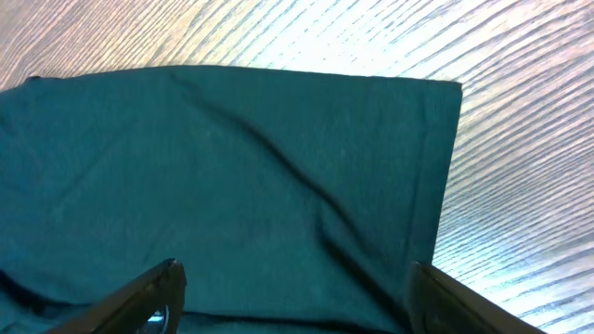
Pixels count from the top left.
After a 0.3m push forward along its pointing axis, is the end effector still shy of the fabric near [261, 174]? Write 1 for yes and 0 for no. 0
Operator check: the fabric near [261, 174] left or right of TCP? Left.
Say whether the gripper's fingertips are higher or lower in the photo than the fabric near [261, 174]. Lower.
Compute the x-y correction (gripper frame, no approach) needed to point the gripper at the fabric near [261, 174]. Left by 0.027m, down by 0.035m.
